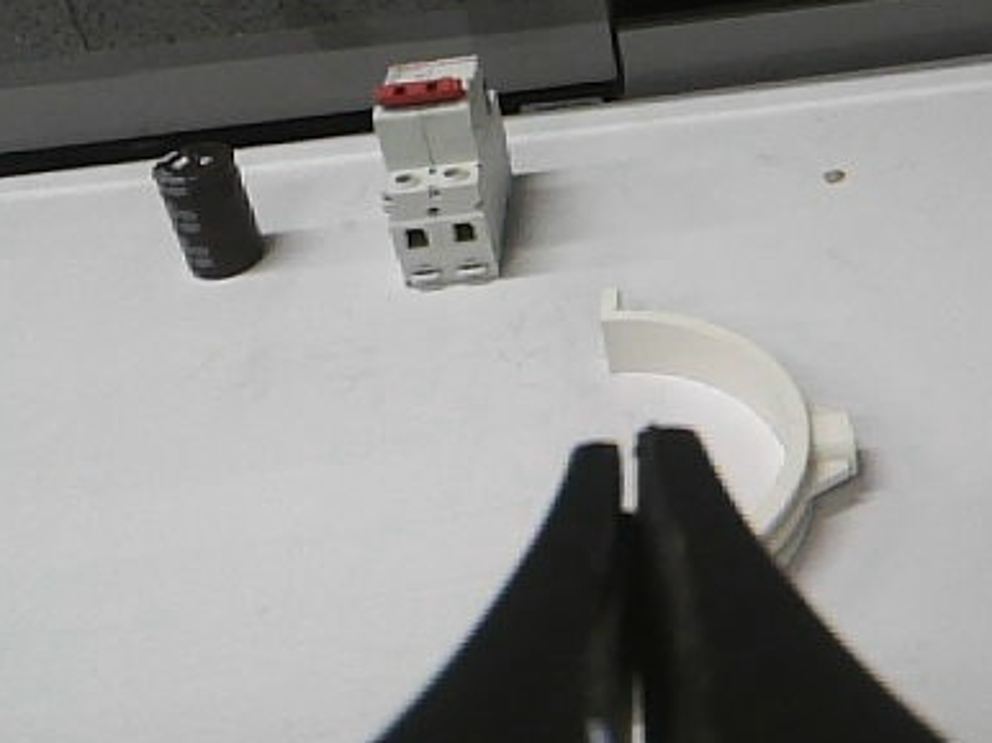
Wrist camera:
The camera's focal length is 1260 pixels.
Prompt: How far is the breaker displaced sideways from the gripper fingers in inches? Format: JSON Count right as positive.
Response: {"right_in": -2.8}

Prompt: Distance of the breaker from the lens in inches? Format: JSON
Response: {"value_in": 17.9}

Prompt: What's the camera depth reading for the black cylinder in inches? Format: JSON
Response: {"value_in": 18.8}

